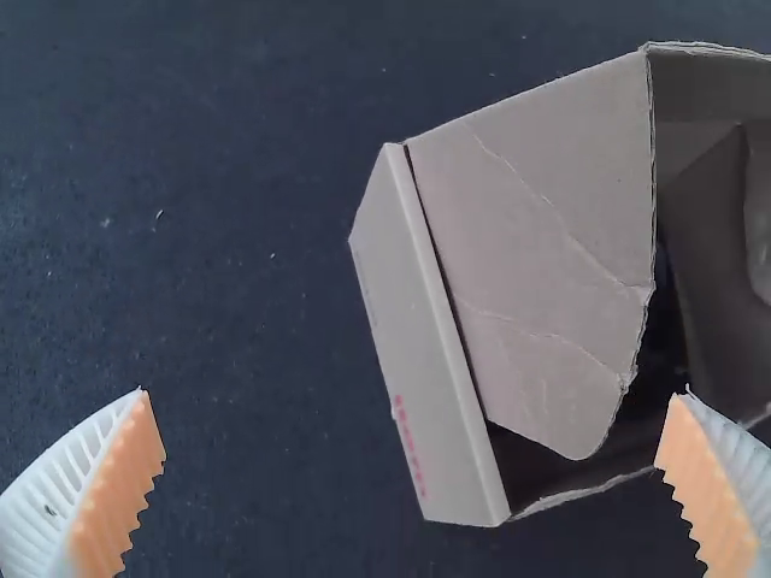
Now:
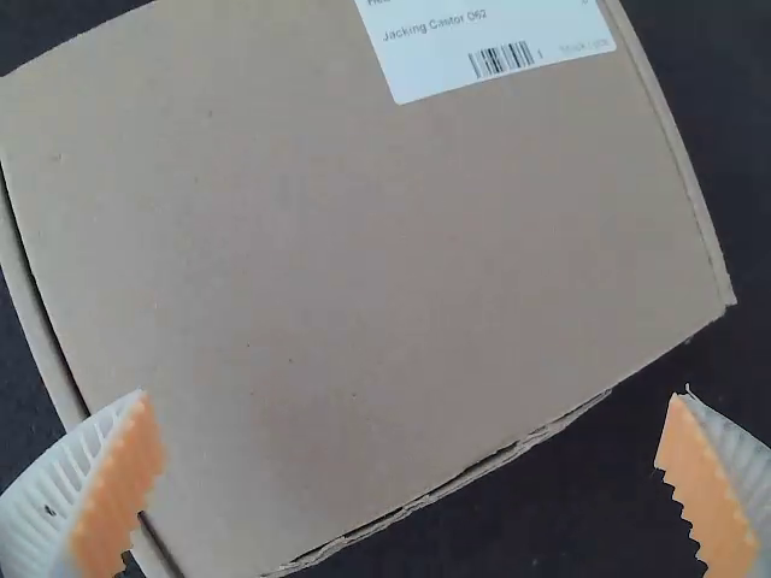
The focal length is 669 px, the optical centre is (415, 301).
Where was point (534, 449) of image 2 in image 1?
hidden
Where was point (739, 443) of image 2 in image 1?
on the gripper
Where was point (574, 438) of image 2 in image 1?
hidden
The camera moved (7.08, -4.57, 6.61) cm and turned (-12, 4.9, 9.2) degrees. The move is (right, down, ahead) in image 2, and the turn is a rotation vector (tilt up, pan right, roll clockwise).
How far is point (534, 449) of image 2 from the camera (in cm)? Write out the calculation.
Same point in image 1: hidden, so can't triangulate
Estimated depth: about 25.6 cm
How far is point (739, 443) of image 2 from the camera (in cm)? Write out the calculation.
Same point in image 1: it moves with the camera, so can't triangulate
Estimated depth: about 10.4 cm
